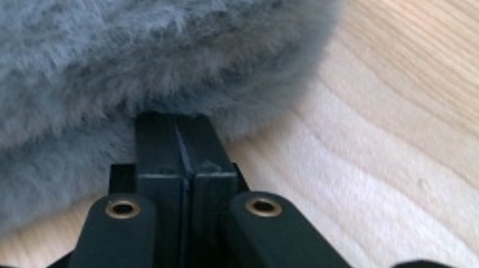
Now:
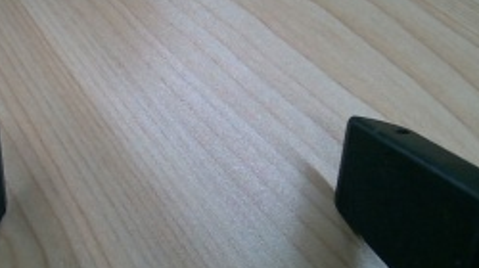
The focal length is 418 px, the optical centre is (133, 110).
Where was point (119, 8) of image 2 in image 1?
hidden
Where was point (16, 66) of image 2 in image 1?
out of view
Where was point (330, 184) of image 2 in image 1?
out of view
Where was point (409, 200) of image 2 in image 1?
on the gripper
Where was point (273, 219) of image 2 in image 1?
out of view
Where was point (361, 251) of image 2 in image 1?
out of view
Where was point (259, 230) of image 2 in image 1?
out of view
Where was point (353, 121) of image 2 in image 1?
on the gripper
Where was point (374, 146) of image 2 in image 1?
on the gripper
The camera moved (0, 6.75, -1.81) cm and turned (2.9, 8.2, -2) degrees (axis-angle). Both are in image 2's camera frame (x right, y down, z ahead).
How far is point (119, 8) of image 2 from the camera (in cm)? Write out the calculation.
In image 1: hidden, so can't triangulate
Estimated depth ≈ 13.1 cm
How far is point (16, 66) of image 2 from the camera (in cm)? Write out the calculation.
In image 1: out of view, so can't triangulate
Estimated depth ≈ 12.1 cm
